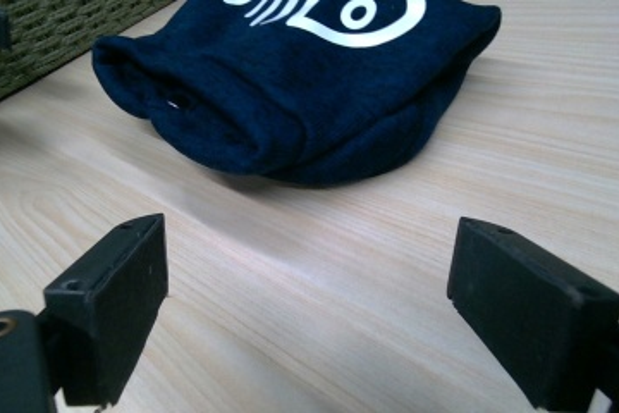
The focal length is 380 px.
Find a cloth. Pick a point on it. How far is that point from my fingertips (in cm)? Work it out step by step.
Where the fingertips would meet: at (300, 228), depth ≈ 11.2 cm
Cloth: at (294, 92), depth ≈ 17.9 cm
Ahead = object depth - fingertip depth = 17.9 - 11.2 = 6.7 cm
Right of the fingertips ≈ 0.3 cm
Down from the fingertips ≈ -6.1 cm
Distance = sqrt(ahead^2 + right^2 + down^2) = sqrt(6.7^2 + 0.3^2 + (-6.1)^2) = 9.1 cm
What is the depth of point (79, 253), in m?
0.185
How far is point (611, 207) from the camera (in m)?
0.144
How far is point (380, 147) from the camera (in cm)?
16.6
